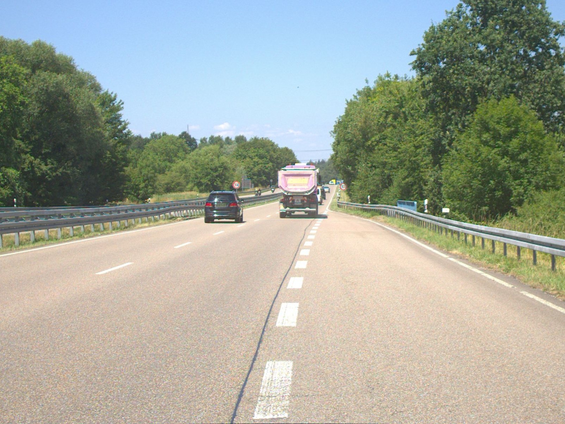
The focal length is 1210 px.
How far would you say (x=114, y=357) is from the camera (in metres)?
11.4

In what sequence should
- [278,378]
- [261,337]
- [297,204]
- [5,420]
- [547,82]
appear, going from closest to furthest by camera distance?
[5,420], [278,378], [261,337], [547,82], [297,204]

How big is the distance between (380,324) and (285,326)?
46.5 inches

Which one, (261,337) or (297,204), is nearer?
(261,337)

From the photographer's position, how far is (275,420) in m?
8.28

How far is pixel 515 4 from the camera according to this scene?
57.5 m

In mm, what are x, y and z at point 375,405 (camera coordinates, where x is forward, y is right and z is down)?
(8959, 691, 1421)

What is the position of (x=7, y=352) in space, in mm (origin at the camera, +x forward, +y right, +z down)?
(11714, -2661, 1345)

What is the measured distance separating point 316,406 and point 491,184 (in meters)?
42.6

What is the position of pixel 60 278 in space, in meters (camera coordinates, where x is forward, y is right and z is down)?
(21.88, -4.01, 1.20)

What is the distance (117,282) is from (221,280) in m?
1.82

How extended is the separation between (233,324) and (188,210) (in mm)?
61179

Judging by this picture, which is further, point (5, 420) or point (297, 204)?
point (297, 204)

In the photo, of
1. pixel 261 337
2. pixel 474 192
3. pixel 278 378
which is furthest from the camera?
pixel 474 192

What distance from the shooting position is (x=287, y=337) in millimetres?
13013

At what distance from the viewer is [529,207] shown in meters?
41.7

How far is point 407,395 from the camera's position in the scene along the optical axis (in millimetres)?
9296

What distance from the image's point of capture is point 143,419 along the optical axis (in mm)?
8398

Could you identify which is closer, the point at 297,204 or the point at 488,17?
the point at 488,17

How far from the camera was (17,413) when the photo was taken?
8386 mm

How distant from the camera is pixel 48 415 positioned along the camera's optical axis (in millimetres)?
8318

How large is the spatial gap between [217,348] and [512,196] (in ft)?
136

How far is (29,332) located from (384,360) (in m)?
4.25
